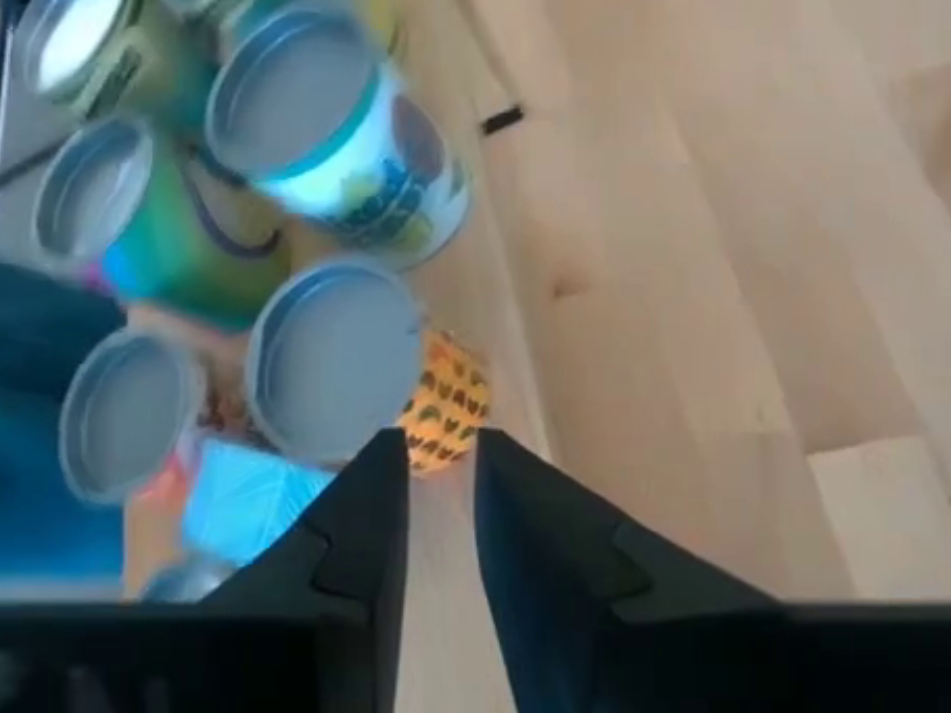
- vertical aim offset for the salmon can @ column 105, row 53, gripper frame: 6.7 cm up.
- the salmon can @ column 105, row 53 left or right of hand: Left.
- the salmon can @ column 105, row 53 ahead of fingertips along the gripper's axis: 18.3 cm.
